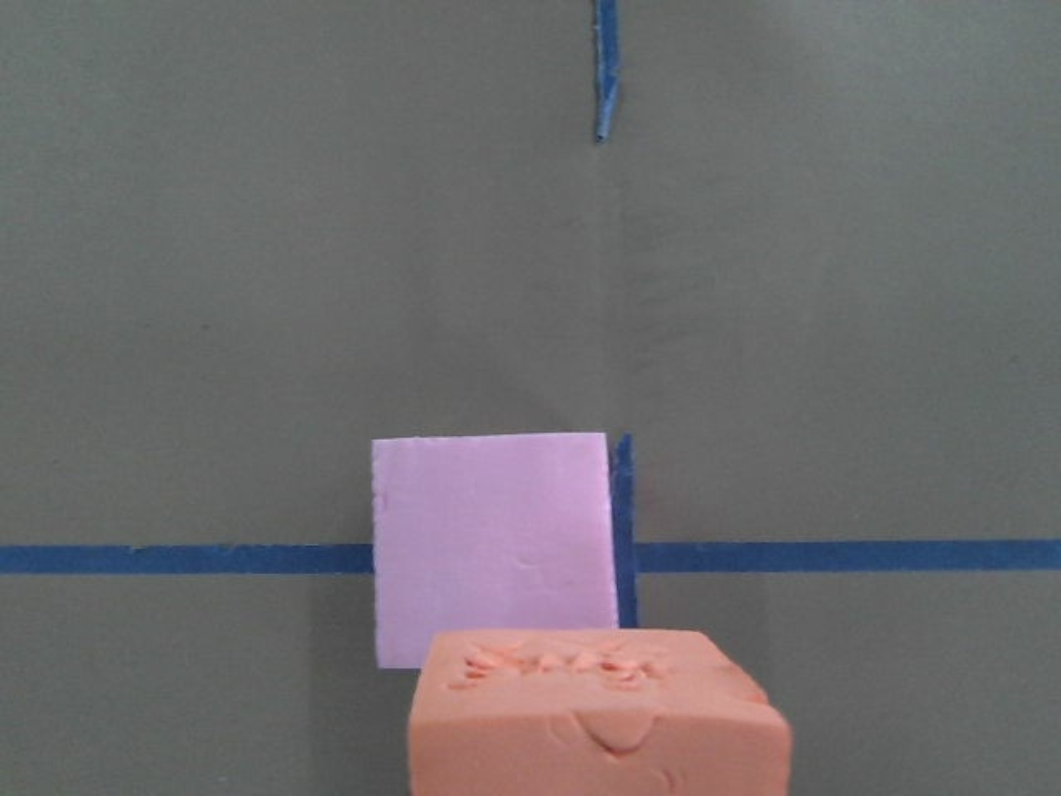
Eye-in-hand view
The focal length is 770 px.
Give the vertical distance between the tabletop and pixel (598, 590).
Its height is 0.060 m.

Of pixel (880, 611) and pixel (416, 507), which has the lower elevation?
Pixel (880, 611) is lower.

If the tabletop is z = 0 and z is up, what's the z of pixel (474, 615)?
It's 0.060 m up.

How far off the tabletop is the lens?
The camera is at 0.262 m.

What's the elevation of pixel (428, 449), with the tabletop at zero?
Its height is 0.059 m.

